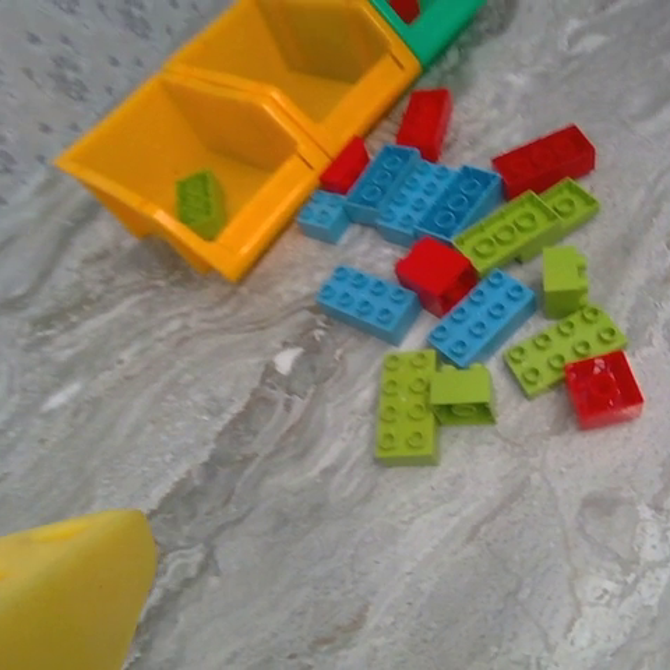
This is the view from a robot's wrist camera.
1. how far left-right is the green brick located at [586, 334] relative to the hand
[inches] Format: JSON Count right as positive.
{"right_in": 3.7}
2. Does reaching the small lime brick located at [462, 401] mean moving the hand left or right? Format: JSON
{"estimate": "right"}
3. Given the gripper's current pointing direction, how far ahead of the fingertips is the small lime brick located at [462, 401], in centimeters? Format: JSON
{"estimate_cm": 17.4}
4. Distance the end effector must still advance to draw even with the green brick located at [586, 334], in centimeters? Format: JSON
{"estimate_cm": 21.3}
